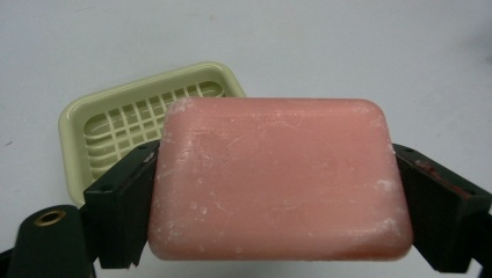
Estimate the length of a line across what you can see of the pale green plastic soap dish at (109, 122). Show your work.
Real size ~ 11.8 cm
Opposite edges: (64, 162), (212, 62)
Size in the image = sqrt((212 - 64)**2 + (162 - 62)**2) = 179 px
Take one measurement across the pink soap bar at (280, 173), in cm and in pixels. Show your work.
Real size ~ 4.7 cm
Opposite edges: (280, 99), (280, 258)
Size in the image = 258 - 99 = 159 px
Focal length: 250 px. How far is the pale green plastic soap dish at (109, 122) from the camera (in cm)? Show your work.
Distance from the camera = focal length * real size / size in the image = 250 * 11.8 / 179 = 16.5 cm
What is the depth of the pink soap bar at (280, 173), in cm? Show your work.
Distance from the camera = focal length * real size / size in the image = 250 * 4.7 / 159 = 7.4 cm
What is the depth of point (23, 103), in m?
0.202
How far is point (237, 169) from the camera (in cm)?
7.2
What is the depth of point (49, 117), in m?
0.197
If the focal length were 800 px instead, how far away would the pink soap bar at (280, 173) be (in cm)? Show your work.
Distance from the camera = focal length * real size / size in the image = 800 * 4.7 / 159 = 23.6 cm
